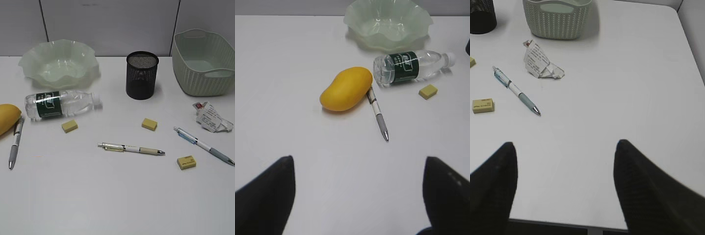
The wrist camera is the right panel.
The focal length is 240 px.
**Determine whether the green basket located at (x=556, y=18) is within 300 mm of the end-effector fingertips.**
no

